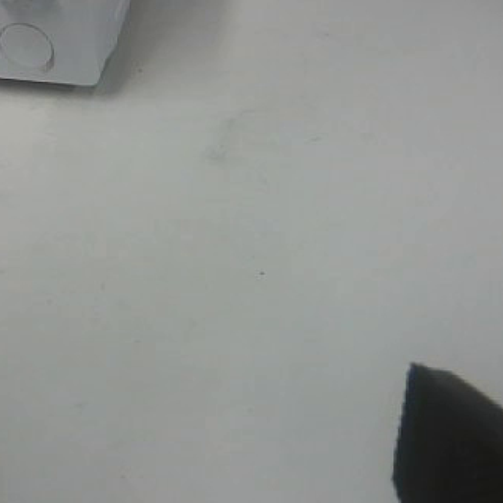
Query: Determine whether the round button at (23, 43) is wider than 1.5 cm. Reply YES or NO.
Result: YES
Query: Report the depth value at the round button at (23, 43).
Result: 19.9 in
